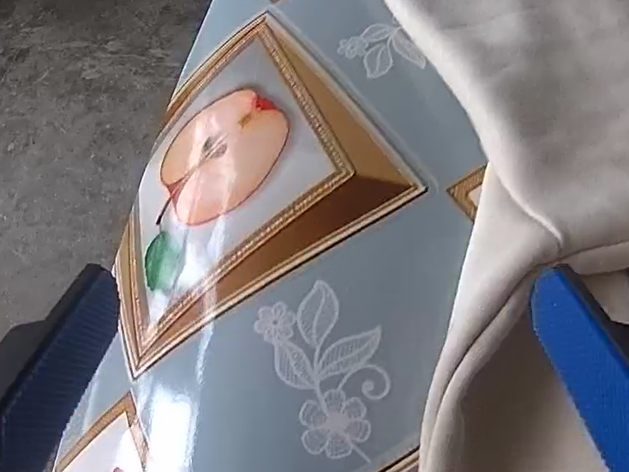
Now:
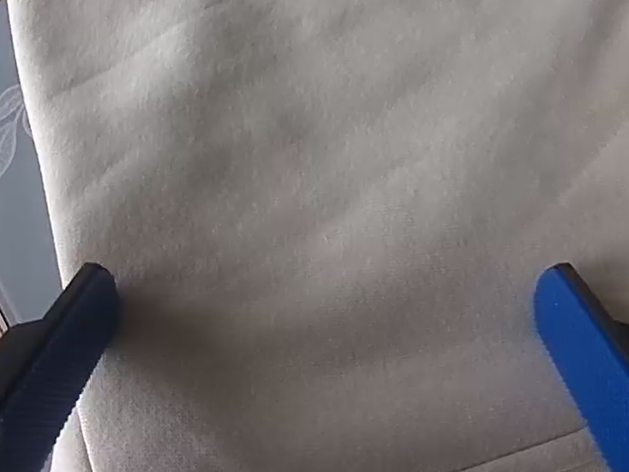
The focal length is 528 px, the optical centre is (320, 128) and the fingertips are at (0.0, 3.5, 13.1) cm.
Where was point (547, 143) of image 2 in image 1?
out of view
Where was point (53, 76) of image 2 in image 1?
[438, 19]
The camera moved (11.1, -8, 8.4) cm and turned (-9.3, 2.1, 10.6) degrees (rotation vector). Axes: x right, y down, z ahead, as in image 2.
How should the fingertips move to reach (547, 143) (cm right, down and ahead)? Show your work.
Match in image 1: out of view, so can't triangulate
Depth by eye ≈ 12.6 cm
Right of the camera ≈ 5.8 cm
Down from the camera ≈ 0.4 cm
Offset = (right, down, depth) - fingertips = (5.8, 0.4, 12.6) - (0.0, 3.5, 13.1) = (5.8, -3.1, -0.5) cm
Between the fingers? no
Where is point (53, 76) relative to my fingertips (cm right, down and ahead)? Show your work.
Match in image 1: (438, 19)
Lens distortion: too large to triangulate
Depth by eye ≈ 14.2 cm
Right of the camera ≈ -7.9 cm
Down from the camera ≈ -1.5 cm
Offset = (right, down, depth) - fingertips = (-7.9, -1.5, 14.2) - (0.0, 3.5, 13.1) = (-7.9, -5.0, 1.1) cm
Between the fingers? no
